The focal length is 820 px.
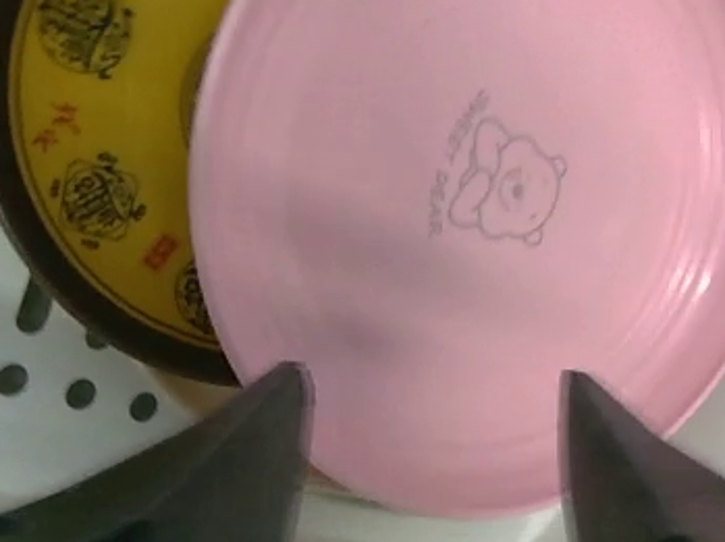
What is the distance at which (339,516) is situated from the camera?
0.283m

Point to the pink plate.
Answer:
(491,160)

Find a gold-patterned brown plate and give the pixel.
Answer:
(98,98)

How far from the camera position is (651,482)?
8.7 cm

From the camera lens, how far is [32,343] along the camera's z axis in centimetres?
23.7

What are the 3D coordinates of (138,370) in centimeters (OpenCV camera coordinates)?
(-6.5, 3.0, 24.9)

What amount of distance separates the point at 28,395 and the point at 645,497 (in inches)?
7.72

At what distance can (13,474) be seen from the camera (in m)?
0.236

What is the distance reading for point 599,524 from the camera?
10.9cm

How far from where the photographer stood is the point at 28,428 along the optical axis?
0.779ft

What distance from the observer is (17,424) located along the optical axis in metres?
0.236

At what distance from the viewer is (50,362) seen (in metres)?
0.239

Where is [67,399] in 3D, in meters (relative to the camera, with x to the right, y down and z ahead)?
(-0.083, 0.037, 0.242)
